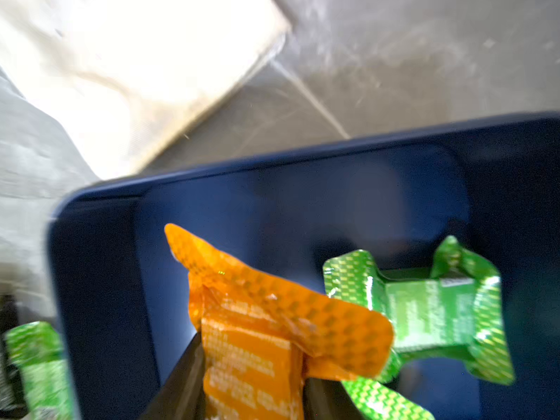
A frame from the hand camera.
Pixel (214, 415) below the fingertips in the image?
yes
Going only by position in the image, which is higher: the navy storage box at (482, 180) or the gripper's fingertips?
the navy storage box at (482, 180)
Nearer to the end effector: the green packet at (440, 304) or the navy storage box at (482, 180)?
green packet
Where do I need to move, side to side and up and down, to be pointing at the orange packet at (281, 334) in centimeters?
0.9 to the right, 3.2 up
